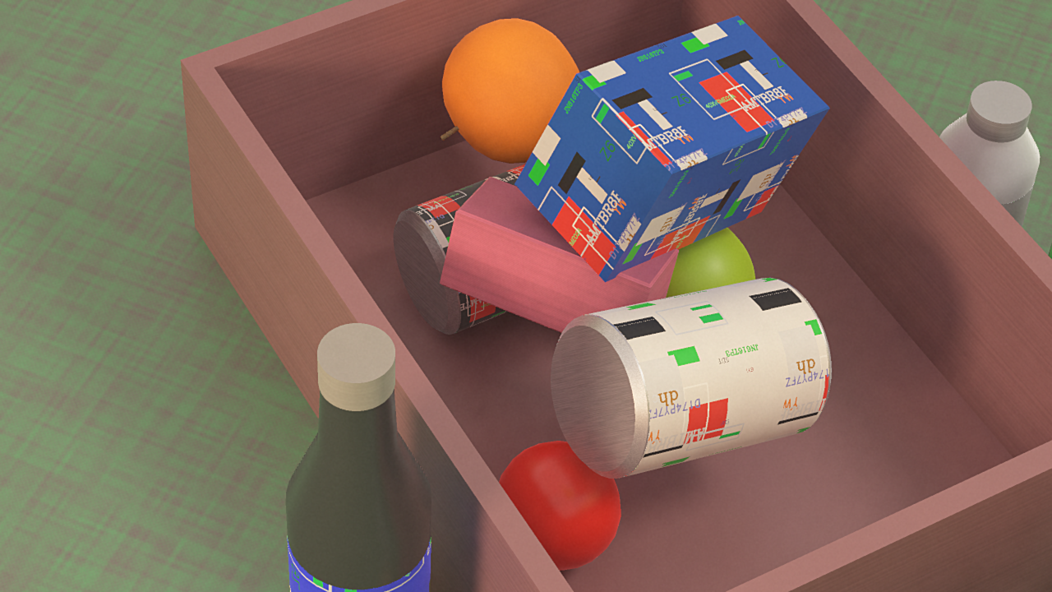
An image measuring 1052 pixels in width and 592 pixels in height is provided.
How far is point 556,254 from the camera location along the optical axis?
117.2 centimetres

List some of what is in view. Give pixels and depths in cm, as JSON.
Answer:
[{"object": "can", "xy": [689, 376], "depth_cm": 111.1}, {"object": "block", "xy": [536, 263], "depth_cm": 117.8}]

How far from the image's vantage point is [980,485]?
1.084 metres

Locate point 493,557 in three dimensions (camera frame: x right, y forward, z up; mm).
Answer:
(-14, 1078, -111)

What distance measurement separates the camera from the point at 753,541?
3.949 ft

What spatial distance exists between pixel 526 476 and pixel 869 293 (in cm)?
24.9

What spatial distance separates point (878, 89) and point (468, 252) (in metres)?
0.221

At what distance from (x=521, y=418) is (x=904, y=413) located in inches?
7.48

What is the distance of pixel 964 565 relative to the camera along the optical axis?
1.115 meters

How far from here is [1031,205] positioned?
4.459ft

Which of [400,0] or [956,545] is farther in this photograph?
[400,0]

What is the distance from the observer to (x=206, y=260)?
131.0 centimetres

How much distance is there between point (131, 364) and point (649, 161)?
0.303 metres

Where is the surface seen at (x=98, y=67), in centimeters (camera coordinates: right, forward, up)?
(-23.6, 140.0, 12.6)

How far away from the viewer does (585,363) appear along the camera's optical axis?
1127 millimetres

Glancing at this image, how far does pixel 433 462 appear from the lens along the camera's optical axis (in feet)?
3.624

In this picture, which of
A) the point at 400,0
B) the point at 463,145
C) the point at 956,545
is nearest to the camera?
the point at 956,545
